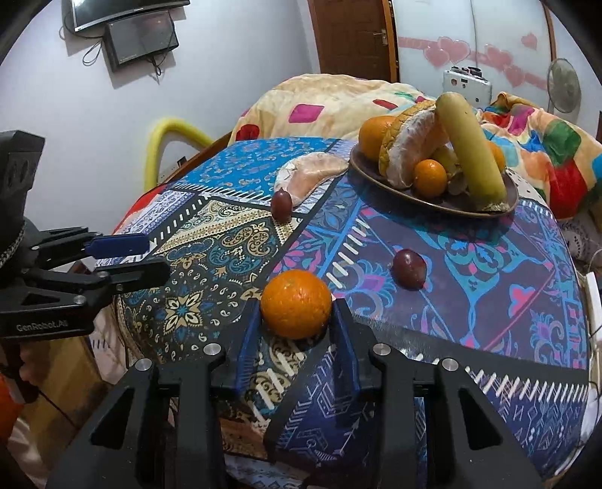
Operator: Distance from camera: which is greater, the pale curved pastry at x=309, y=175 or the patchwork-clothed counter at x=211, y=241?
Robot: the pale curved pastry
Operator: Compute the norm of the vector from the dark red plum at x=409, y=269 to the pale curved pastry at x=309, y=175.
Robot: 5.7 in
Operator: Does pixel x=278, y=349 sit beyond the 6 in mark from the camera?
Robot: no
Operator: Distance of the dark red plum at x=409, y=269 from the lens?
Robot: 5.0 in
